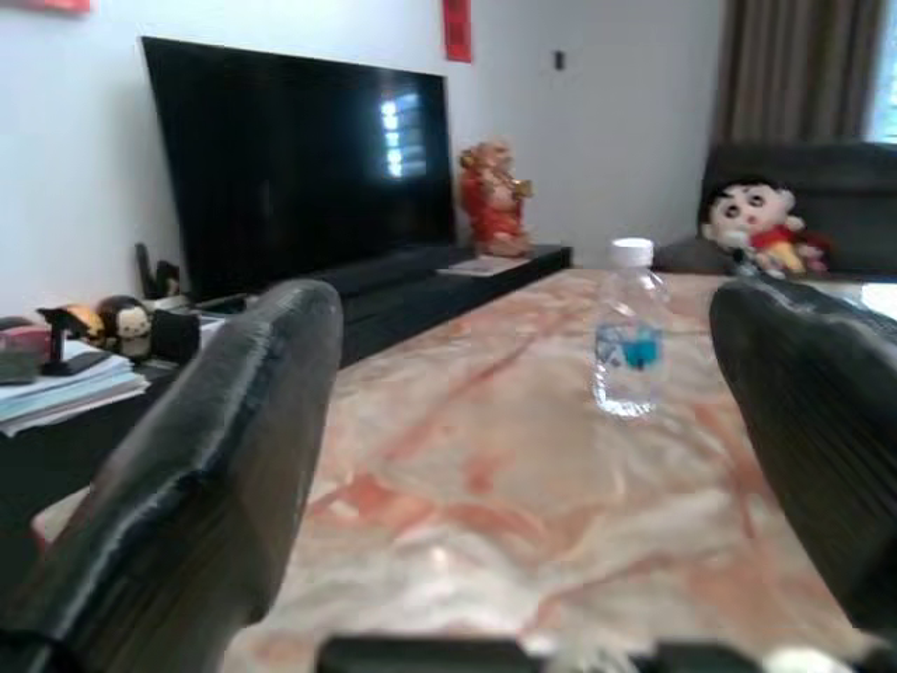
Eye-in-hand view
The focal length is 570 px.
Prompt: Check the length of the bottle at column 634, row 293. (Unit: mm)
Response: ~138 millimeters

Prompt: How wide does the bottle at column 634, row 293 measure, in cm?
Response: ~4.9 centimeters

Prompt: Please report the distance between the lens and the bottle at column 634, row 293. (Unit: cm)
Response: ~42.5 centimeters

